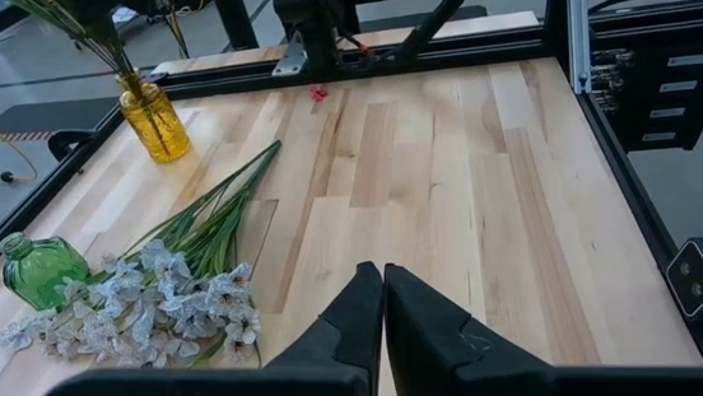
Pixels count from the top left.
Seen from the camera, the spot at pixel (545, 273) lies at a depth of 0.354 m.
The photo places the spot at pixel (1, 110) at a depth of 3.174 m.
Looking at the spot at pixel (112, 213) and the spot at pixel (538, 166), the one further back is the spot at pixel (112, 213).
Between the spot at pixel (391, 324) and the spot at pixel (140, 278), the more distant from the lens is the spot at pixel (140, 278).
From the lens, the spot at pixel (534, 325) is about 0.323 m away.
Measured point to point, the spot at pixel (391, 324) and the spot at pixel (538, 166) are 0.416 m apart.
